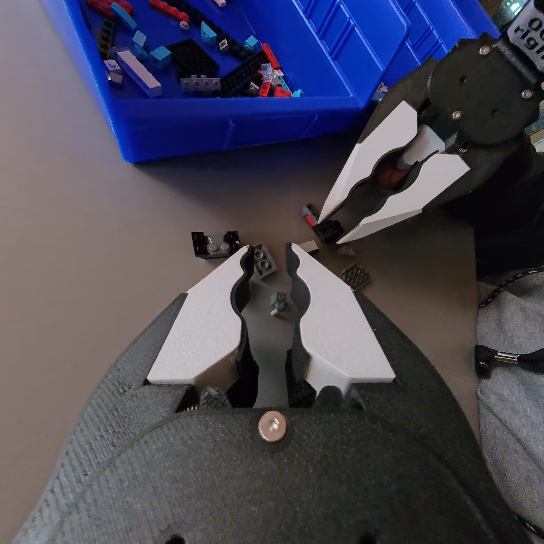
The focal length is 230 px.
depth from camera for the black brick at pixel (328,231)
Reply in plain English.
Around 190 millimeters.

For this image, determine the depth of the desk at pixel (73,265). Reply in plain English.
I'd say 123 millimeters.

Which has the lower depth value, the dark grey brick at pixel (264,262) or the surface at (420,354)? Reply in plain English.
The surface at (420,354) is nearer.

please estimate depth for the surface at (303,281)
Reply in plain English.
Looks like 101 millimeters.

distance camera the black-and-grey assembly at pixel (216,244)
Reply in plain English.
Somewhere near 152 millimeters.

